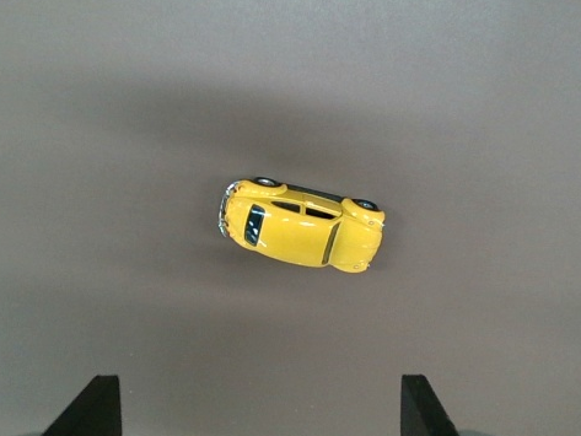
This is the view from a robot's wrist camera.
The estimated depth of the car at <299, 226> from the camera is 11 in.
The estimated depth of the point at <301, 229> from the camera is 11 in.
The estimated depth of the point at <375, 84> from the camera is 11 in.
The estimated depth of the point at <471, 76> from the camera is 11 in.
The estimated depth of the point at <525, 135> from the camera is 12 in.
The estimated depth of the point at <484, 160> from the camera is 12 in.
